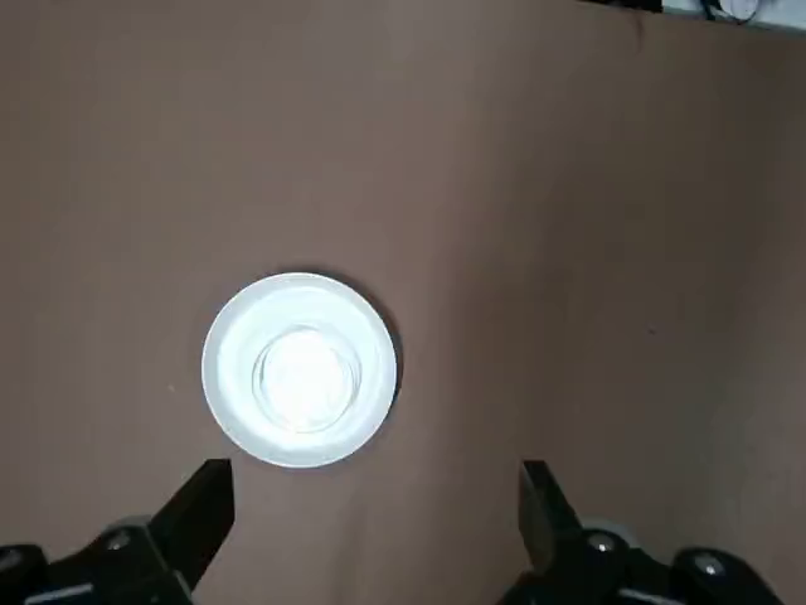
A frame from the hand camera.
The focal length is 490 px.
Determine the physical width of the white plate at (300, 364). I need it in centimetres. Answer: Approximately 18.5 cm.
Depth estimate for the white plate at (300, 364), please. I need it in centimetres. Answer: Approximately 47.3 cm.
